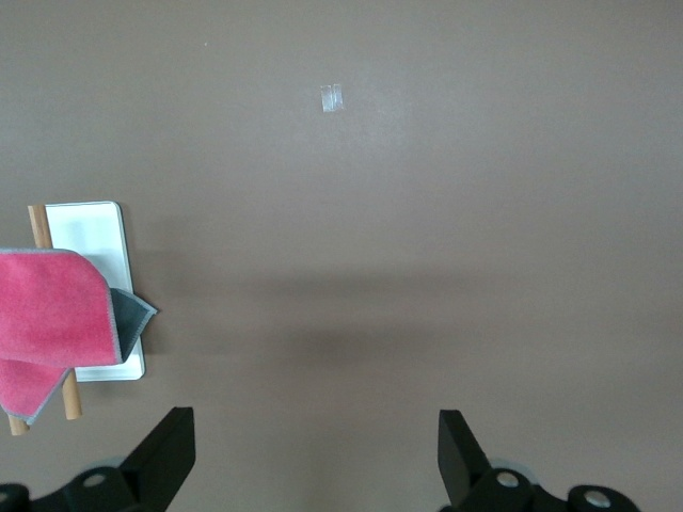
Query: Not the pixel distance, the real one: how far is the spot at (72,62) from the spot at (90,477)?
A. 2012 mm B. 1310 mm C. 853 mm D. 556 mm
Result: D. 556 mm
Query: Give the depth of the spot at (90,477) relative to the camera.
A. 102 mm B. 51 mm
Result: A. 102 mm
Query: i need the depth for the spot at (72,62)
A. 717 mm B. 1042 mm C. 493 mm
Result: C. 493 mm
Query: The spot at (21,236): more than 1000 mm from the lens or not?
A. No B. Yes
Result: A. No
